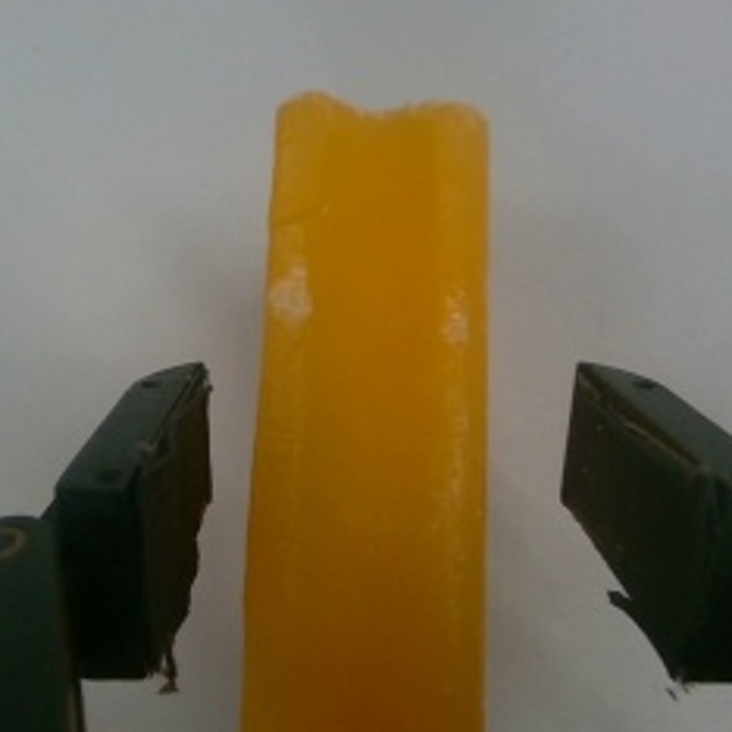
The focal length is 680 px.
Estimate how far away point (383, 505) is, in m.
0.081
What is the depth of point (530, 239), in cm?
15.4
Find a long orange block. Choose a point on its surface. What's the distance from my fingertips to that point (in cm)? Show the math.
Where the fingertips would meet: pixel (384, 414), depth ≈ 11.2 cm
Long orange block: pixel (370, 455), depth ≈ 8.2 cm
Ahead = object depth - fingertip depth = 8.2 - 11.2 = -3.0 cm
Right of the fingertips ≈ -0.4 cm
Down from the fingertips ≈ 0.3 cm
Straight-line distance = sqrt(ahead^2 + right^2 + down^2) = sqrt((-3.0)^2 + (-0.4)^2 + 0.3^2) = 3.0 cm
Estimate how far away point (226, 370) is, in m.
0.153
